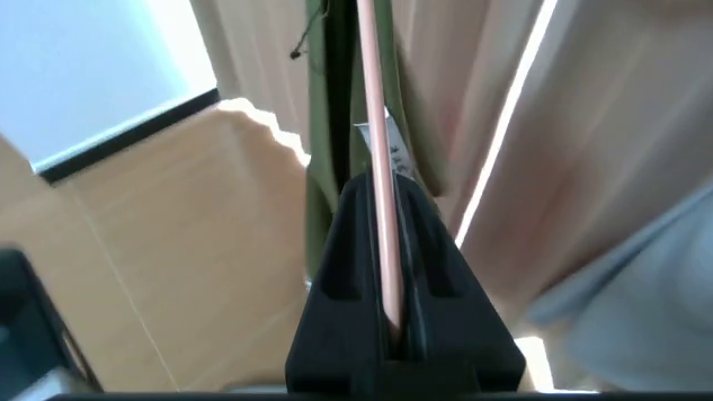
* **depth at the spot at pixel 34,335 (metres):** 0.39
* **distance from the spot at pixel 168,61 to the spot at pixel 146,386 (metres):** 1.29
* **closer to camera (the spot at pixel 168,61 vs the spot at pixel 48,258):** spot at pixel 48,258
